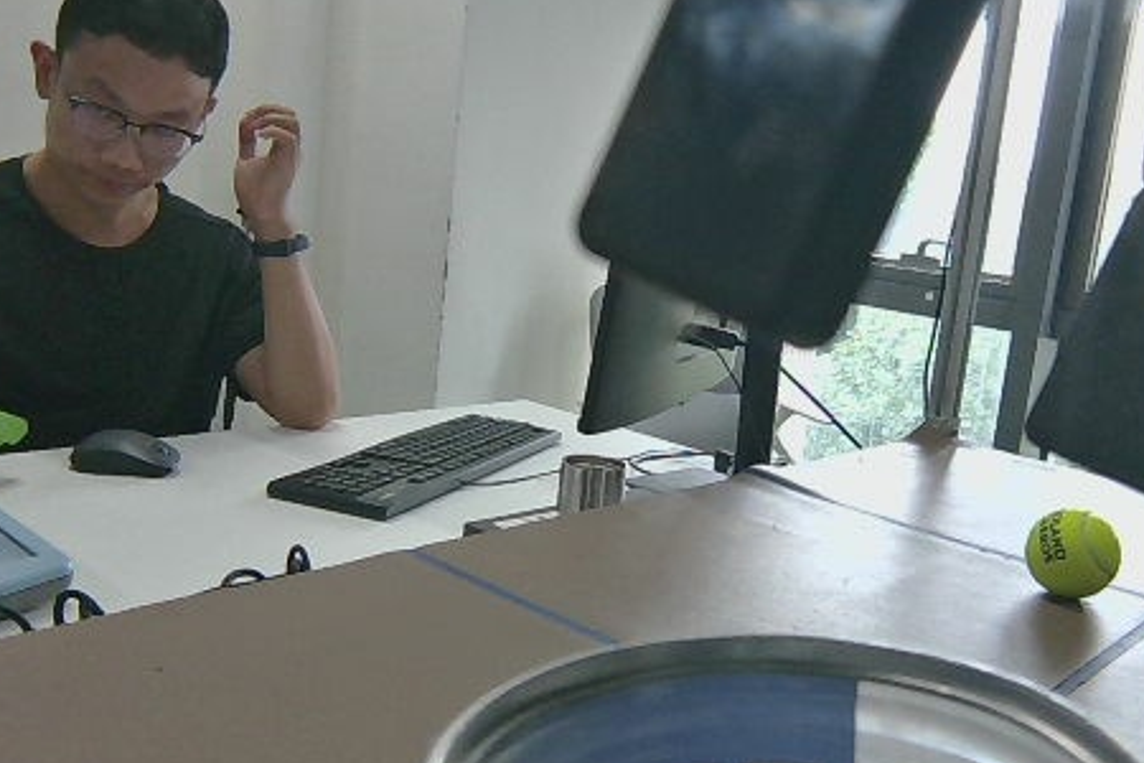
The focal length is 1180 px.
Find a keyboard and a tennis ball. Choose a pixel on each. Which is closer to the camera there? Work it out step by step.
Keyboard: pixel (390, 479), depth ≈ 128.4 cm
Tennis ball: pixel (1074, 550), depth ≈ 84.7 cm
Compare the depths: 84.7 < 128.4
Closer: tennis ball
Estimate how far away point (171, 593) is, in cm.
95.5
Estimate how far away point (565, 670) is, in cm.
21.3
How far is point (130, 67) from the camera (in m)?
1.177
